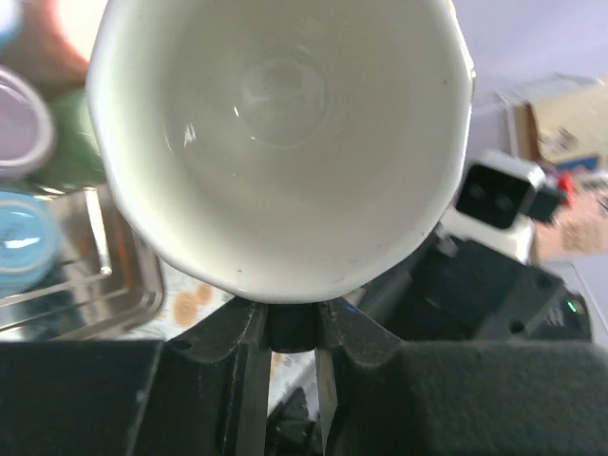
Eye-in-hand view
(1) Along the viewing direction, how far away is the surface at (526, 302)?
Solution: 0.20 metres
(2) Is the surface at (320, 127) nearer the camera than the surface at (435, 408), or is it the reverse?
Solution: The surface at (435, 408)
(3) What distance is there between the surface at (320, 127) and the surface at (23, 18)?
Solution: 0.32 metres
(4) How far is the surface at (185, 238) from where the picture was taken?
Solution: 0.10 metres
